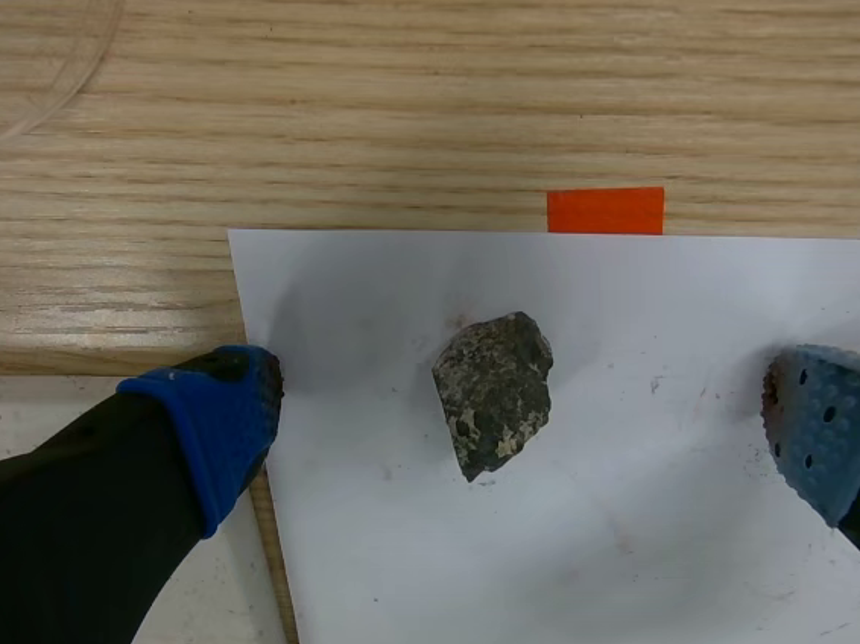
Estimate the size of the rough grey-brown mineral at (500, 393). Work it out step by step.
Real size: about 2.5 cm
Endpoints: (480, 324), (517, 452)
Apparent size = sqrt((517 - 480)^2 + (452 - 324)^2) = 133 px
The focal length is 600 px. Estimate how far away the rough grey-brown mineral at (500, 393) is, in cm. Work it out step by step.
Distance from the camera = focal length * real size / apparent size = 600 * 2.5 / 133 = 11.3 cm
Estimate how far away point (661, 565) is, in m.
0.14
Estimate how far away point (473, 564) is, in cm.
14.5
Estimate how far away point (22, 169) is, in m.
0.11
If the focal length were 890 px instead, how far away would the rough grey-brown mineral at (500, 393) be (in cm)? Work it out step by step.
Distance from the camera = focal length * real size / apparent size = 890 * 2.5 / 133 = 16.7 cm
